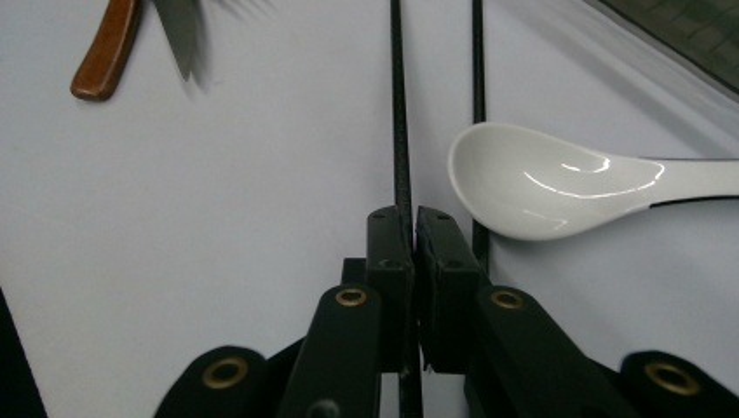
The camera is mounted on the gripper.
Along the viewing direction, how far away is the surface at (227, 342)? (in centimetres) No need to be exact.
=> Approximately 12 cm.
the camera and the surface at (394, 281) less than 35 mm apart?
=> Nope
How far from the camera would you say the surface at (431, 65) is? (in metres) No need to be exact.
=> Its depth is about 0.16 m.
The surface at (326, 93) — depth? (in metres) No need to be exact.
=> Roughly 0.16 m.
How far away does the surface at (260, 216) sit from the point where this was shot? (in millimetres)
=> About 141 mm.
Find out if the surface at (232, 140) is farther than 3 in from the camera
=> Yep
